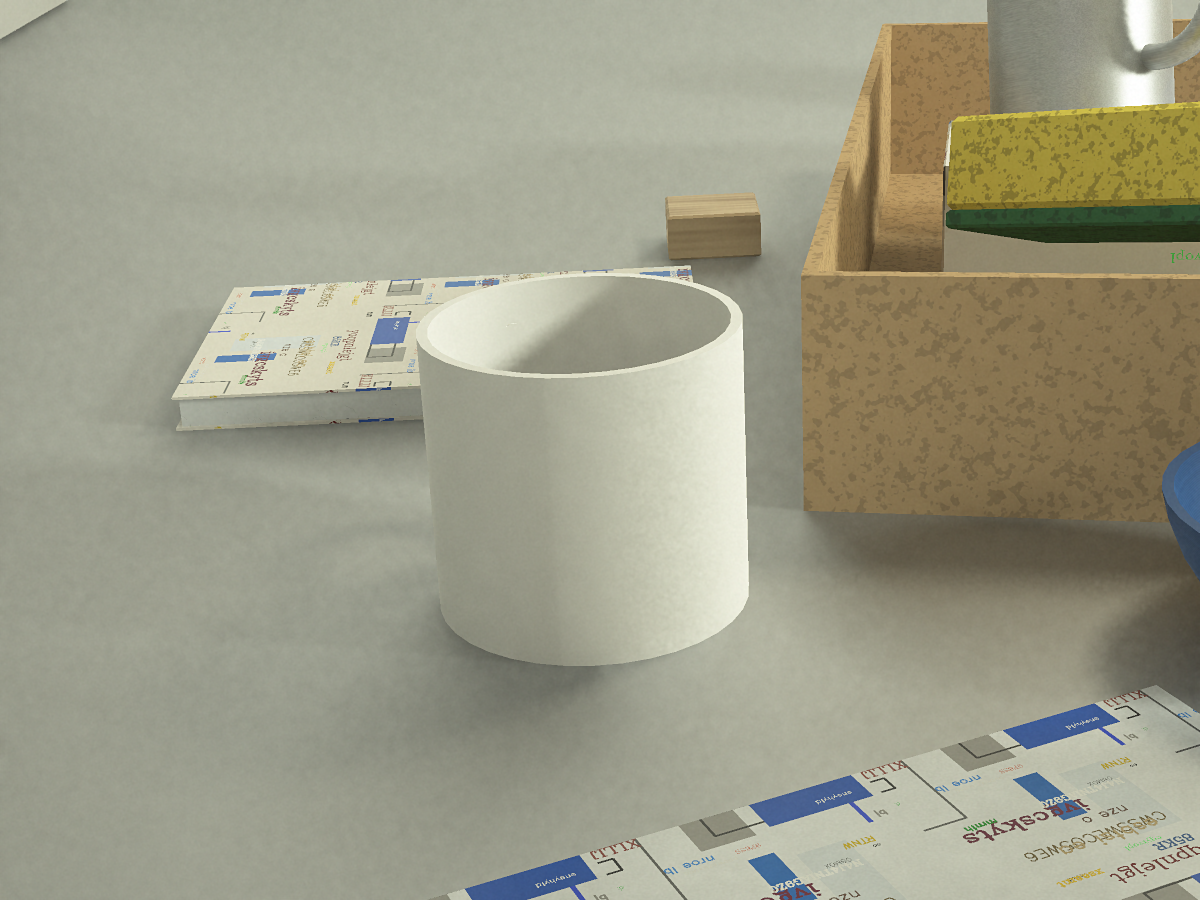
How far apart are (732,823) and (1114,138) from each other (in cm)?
27.7

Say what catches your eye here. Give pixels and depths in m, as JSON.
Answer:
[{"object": "mug", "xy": [587, 465], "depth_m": 0.489}]

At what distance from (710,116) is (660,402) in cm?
63.9

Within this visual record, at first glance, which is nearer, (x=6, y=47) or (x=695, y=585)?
(x=695, y=585)

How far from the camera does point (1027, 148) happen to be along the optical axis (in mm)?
627

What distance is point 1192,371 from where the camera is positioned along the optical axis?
556 mm

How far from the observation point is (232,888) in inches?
16.76

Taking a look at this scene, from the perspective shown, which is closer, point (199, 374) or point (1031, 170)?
point (1031, 170)

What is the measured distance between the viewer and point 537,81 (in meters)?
1.215

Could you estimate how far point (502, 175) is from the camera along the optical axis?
99.9 cm

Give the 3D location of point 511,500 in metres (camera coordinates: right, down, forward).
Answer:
(-0.023, 0.013, 0.498)

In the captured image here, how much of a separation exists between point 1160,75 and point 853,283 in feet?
0.819

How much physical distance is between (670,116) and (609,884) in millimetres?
743

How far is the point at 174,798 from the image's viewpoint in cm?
46.1

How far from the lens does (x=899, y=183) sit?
3.064 feet

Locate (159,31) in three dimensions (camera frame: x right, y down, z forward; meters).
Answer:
(-0.329, -0.313, 1.456)

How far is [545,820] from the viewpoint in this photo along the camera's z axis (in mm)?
444

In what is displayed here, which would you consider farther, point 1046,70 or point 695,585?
point 1046,70
